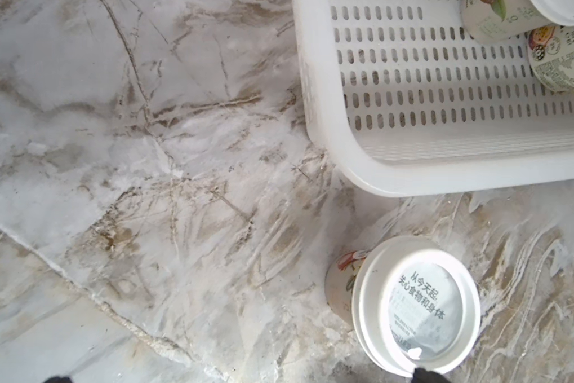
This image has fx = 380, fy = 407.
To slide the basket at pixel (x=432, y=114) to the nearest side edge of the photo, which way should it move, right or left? right
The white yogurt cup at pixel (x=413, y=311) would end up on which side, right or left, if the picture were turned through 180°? left
